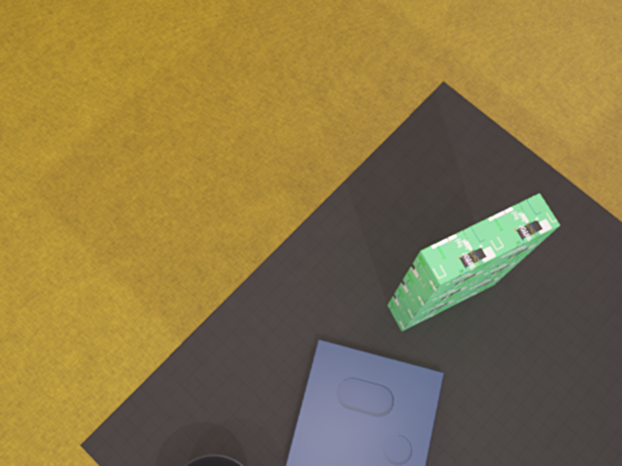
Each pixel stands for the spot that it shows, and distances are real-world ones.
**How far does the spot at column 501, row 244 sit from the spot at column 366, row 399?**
30.4 centimetres

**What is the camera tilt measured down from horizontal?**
71°

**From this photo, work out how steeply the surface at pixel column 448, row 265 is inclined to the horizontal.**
0°

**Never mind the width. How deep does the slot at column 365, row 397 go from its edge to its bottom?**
0.5 centimetres

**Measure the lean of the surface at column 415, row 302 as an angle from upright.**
0°

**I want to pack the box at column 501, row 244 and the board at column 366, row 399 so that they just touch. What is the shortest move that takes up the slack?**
4.2 centimetres

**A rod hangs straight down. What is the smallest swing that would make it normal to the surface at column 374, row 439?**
0°

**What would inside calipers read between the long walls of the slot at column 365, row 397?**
4.1 centimetres

